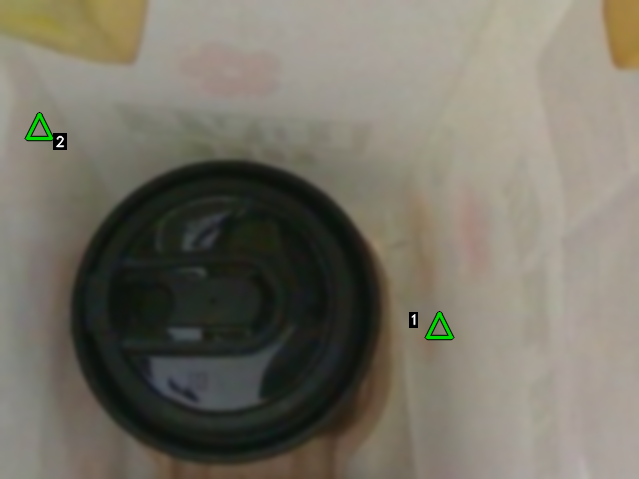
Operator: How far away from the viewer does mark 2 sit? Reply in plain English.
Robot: The camera is 8.3 inches from mark 2.
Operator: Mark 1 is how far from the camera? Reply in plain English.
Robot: 8.9 inches.
